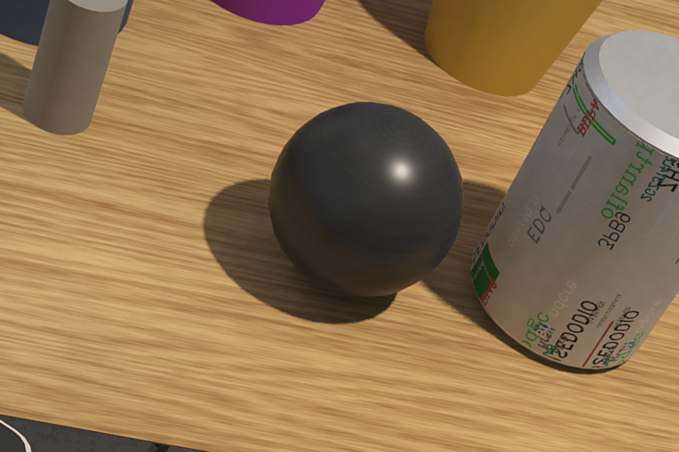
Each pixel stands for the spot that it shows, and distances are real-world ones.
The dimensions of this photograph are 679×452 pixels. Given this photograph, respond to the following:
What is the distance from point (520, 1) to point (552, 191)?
14.3 cm

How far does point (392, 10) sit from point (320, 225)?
22.6 centimetres

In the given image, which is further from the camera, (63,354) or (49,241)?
(49,241)

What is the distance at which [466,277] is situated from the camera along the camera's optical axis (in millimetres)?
588

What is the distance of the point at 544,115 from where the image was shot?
0.692 metres

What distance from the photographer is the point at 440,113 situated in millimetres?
664

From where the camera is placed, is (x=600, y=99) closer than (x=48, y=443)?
No

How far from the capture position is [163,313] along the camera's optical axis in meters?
0.518

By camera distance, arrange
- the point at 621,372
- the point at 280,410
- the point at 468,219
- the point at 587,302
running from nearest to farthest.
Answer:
the point at 280,410 → the point at 587,302 → the point at 621,372 → the point at 468,219

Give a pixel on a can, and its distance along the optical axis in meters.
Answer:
(593, 212), 0.523 meters

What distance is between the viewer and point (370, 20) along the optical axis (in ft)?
2.298

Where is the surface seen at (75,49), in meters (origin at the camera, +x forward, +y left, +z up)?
(0.542, 0.095, 0.063)

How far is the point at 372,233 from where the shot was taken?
0.511 m

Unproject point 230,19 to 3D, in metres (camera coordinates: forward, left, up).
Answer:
(0.662, 0.048, 0.091)

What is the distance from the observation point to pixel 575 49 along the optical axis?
0.745 metres

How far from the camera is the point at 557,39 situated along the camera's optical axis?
66.9 cm

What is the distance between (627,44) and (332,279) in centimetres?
13.4

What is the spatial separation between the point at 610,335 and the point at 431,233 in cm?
8.5
